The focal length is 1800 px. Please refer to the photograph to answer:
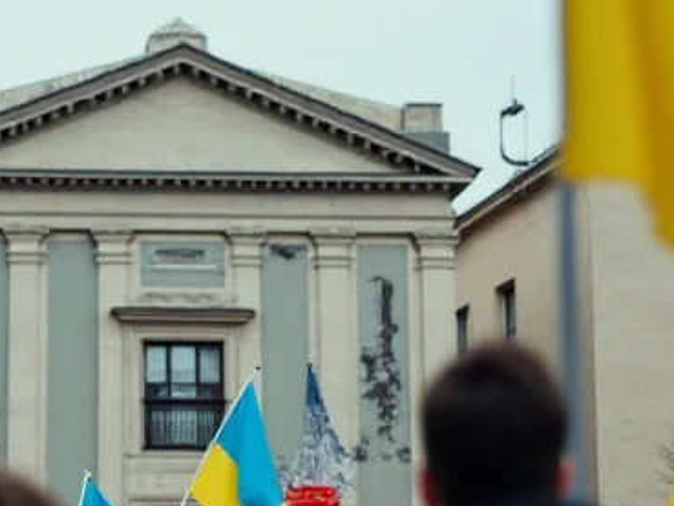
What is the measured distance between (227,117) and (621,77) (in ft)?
123

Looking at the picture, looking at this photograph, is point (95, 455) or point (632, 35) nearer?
point (632, 35)

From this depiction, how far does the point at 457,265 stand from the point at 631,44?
165 feet

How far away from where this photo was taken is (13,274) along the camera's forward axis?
39.5m

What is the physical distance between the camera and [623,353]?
1696 inches

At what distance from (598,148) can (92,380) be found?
35935 millimetres

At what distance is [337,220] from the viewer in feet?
135

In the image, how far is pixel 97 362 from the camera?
129 ft

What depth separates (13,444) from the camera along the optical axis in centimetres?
3888

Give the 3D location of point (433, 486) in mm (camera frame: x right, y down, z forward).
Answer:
(166, 401, 3095)

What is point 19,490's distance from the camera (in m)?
3.30

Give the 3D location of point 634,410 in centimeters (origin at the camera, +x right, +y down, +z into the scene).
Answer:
(698, 371, 4295)

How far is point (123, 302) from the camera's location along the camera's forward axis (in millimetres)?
39763

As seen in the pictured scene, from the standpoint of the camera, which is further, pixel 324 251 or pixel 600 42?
pixel 324 251

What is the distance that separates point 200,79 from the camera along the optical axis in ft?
136

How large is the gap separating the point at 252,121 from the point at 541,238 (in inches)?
356

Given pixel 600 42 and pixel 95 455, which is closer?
pixel 600 42

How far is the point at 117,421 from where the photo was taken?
39195 millimetres

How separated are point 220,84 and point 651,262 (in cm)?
1108

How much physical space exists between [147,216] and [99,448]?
17.6 feet

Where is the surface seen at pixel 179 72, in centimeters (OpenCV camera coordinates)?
(-358, -413, 4112)
